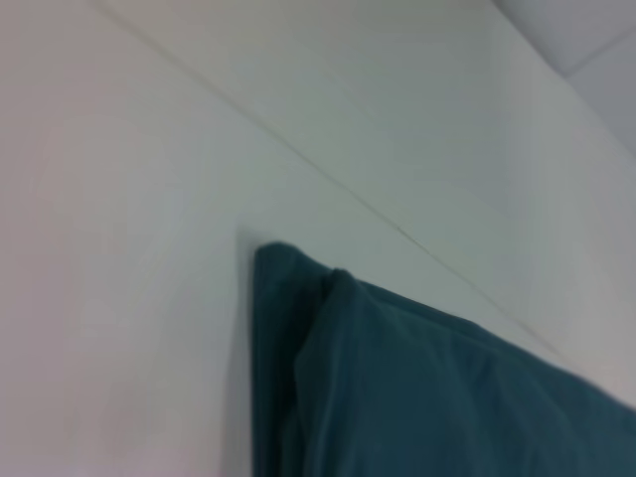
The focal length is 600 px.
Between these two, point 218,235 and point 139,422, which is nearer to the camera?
point 139,422

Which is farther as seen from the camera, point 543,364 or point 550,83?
point 550,83

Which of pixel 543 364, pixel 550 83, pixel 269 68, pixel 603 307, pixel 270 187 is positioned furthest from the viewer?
pixel 550 83

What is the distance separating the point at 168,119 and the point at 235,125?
0.147ft

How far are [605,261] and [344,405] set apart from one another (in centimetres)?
53.7

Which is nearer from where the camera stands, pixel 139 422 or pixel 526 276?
pixel 139 422

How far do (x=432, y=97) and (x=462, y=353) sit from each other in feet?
0.892

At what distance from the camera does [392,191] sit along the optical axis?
1.381ft

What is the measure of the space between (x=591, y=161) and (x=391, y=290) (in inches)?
23.35

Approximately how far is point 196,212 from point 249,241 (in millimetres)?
32

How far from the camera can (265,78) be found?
37.8cm

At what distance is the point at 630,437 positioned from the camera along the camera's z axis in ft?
1.656

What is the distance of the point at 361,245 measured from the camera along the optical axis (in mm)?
365

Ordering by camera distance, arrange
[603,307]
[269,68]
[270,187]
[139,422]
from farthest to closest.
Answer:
1. [603,307]
2. [269,68]
3. [270,187]
4. [139,422]

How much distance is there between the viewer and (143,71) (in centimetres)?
30.4

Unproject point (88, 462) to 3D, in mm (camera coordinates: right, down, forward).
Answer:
(-72, 72, 199)

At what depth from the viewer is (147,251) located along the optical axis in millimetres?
254

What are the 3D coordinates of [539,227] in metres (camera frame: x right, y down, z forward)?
(0.219, -0.015, 0.587)

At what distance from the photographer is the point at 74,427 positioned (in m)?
0.201

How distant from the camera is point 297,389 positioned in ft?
0.817

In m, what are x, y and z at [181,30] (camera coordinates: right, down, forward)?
(-0.073, -0.119, 0.342)

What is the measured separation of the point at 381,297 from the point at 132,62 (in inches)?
7.18

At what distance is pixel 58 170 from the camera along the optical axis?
0.243 metres
